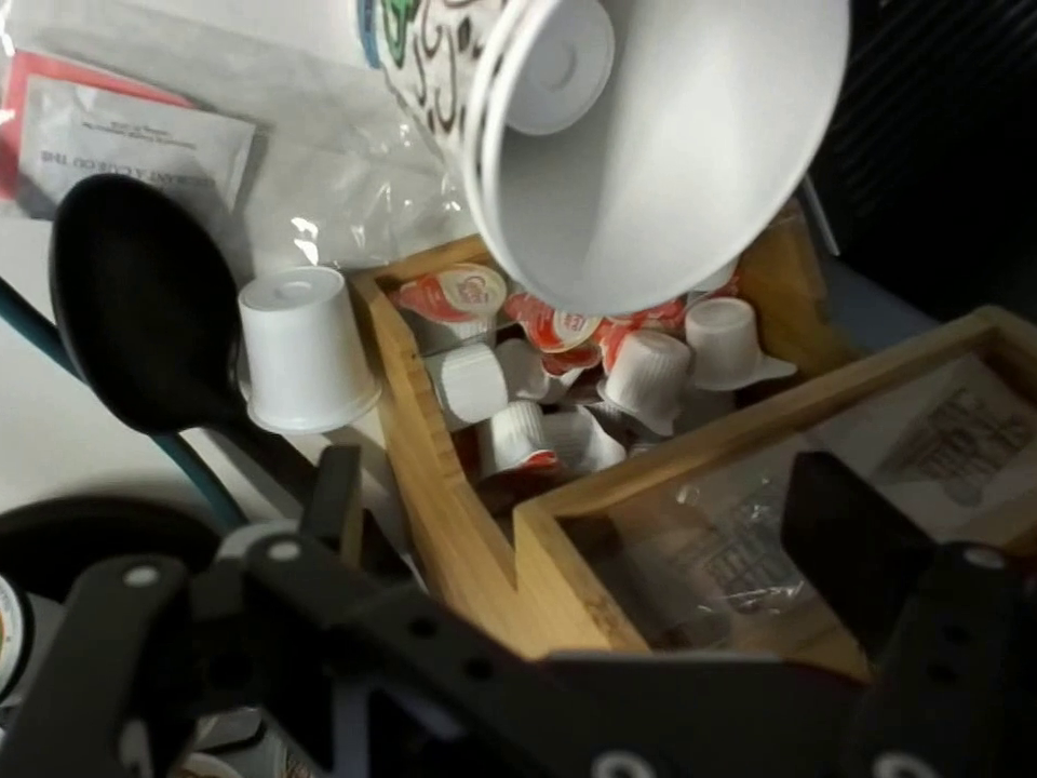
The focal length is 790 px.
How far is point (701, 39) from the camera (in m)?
0.202
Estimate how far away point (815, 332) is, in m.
0.316
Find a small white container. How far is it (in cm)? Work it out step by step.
Location: (309, 369)
Edge pixels: (280, 272), (322, 432)
Size in pixels = sqrt((322 - 280)^2 + (432 - 272)^2) = 165 px
Actual size: about 5.8 cm
Depth = focal length * actual size / size in pixels = 790 * 5.8 / 165 = 27.8 cm
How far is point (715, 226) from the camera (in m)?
0.202
